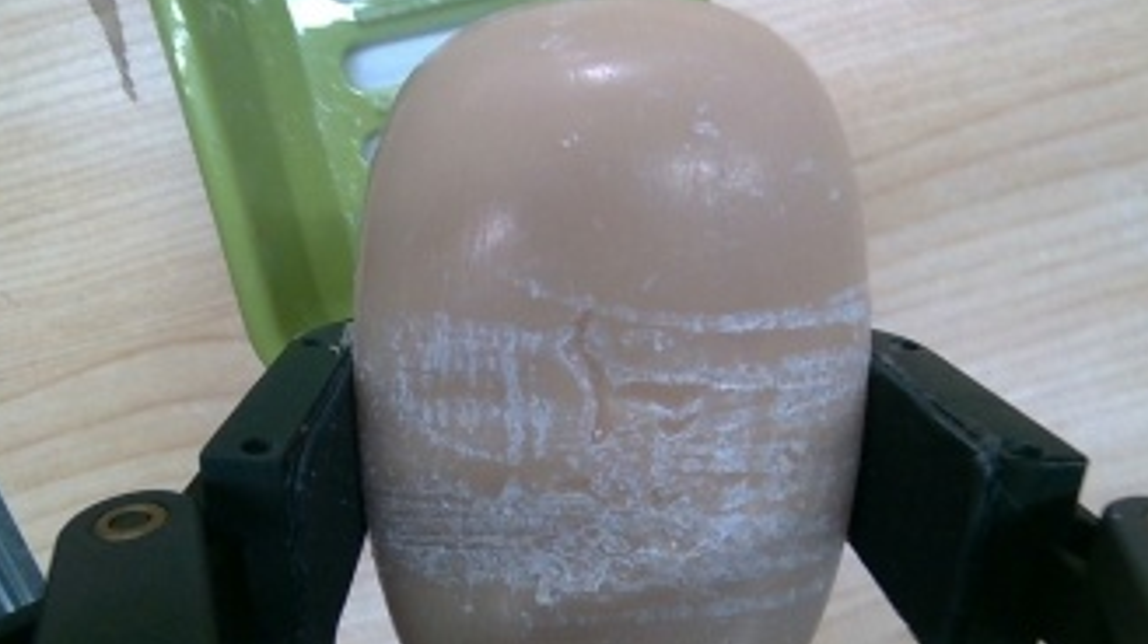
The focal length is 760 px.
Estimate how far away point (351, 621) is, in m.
0.200
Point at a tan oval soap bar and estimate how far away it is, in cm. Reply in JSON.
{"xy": [610, 285], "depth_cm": 6.4}
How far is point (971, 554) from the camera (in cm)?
6.8
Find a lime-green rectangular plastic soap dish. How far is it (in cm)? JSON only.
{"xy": [302, 22], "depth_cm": 15.0}
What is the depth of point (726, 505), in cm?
6.9
